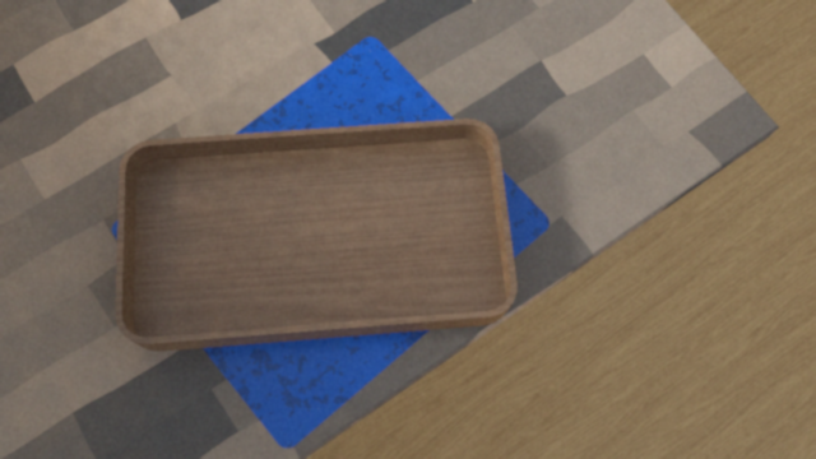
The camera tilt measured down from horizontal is 72 degrees.
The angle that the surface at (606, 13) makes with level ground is 0 degrees.
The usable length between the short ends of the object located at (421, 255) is 31.9 cm.
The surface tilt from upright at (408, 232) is 90 degrees.
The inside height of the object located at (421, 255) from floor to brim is 3.2 cm.
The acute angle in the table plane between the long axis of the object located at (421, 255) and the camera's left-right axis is 5 degrees.
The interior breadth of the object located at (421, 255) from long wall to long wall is 16.9 cm.
